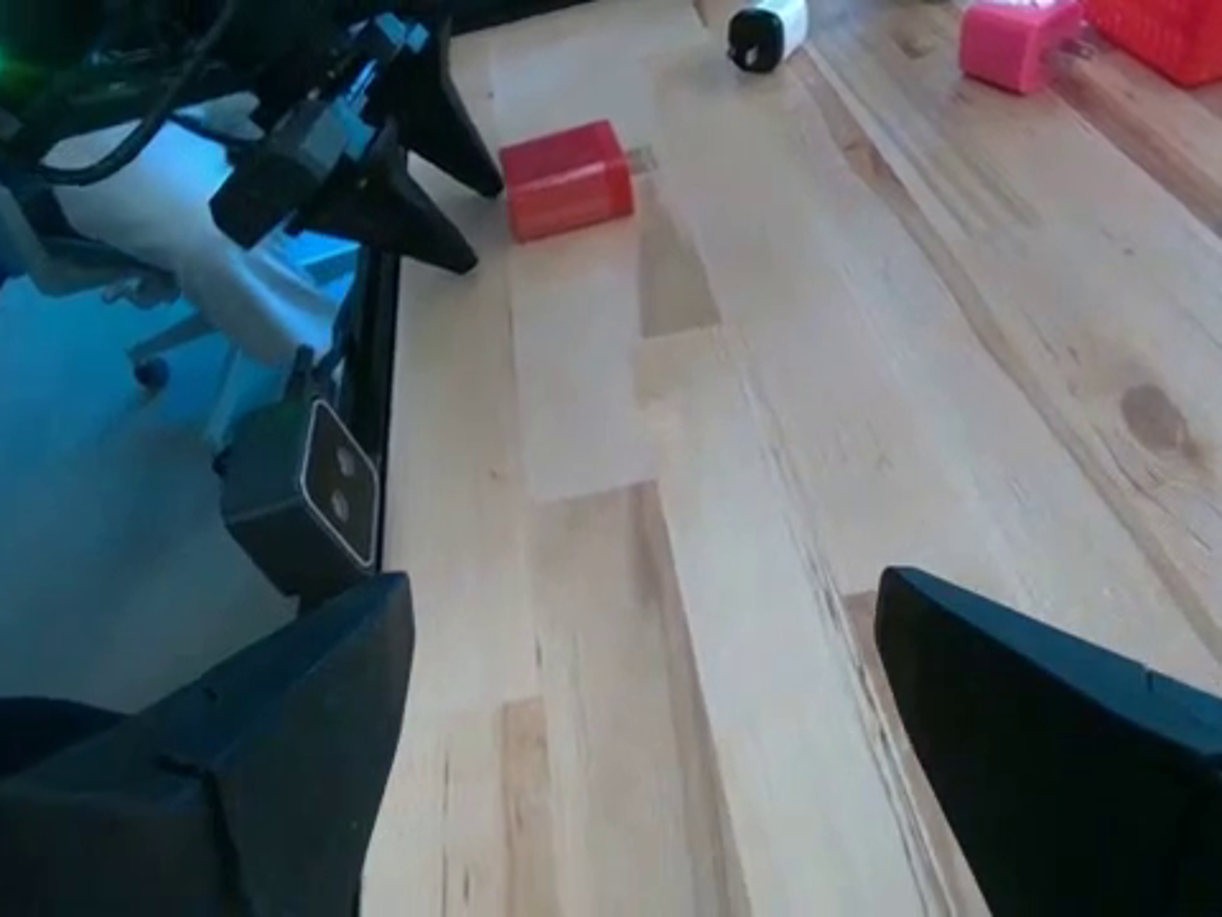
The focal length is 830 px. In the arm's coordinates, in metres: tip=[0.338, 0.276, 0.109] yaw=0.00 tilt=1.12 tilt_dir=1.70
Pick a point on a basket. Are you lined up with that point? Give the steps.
Basket: pixel (1205, 39)
Spot straight below the gripper: (762, 862)
Offset right in the image ≈ 0.231 m
Offset up in the image ≈ 0.305 m
Image right, in the arm's axes = (cos(yaw), sin(yaw)) = (cos(0.00), sin(0.00)) = (1.000, 0.000)
Image up, in the arm's axes = (-sin(yaw), cos(yaw)) = (0.000, 1.000)
Move = offset right × image right + offset up × image up = 0.231 × (1.000, 0.000) + 0.305 × (0.000, 1.000) = (0.231, 0.305) m
New position = tip + move = (0.338, 0.276) + (0.231, 0.305) = (0.569, 0.581) m
Length of the move = √(0.231² + 0.305²) = 0.383 m
Lined up (within 0.02 m)? 0.383 ≥ 0.02, so no
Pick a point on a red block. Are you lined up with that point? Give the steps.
Red block: pixel (571, 192)
Spot straight below the gripper: (762, 862)
Offset right in the image ≈ -0.043 m
Offset up in the image ≈ 0.276 m
Image right, in the arm's axes = (cos(yaw), sin(yaw)) = (cos(0.00), sin(0.00)) = (1.000, 0.000)
Image up, in the arm's axes = (-sin(yaw), cos(yaw)) = (0.000, 1.000)
Move = offset right × image right + offset up × image up = -0.043 × (1.000, 0.000) + 0.276 × (0.000, 1.000) = (-0.043, 0.276) m
New position = tip + move = (0.338, 0.276) + (-0.043, 0.276) = (0.295, 0.552) m
Length of the move = √((-0.043)² + 0.276²) = 0.279 m
Lined up (within 0.02 m)? 0.279 ≥ 0.02, so no
